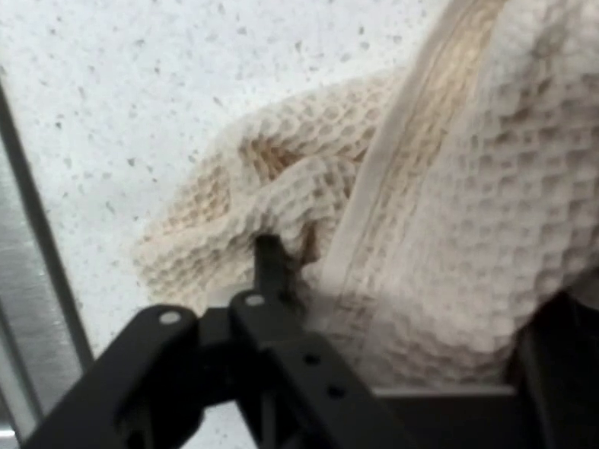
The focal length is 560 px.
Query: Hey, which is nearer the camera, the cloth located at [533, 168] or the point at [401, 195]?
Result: The cloth located at [533, 168]
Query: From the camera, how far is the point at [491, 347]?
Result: 12.0cm
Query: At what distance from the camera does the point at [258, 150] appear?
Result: 16.1cm
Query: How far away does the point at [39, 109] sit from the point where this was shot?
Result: 18.1cm
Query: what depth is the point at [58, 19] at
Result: 16.9cm
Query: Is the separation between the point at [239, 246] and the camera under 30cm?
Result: Yes
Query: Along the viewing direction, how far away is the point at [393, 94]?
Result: 15.5cm
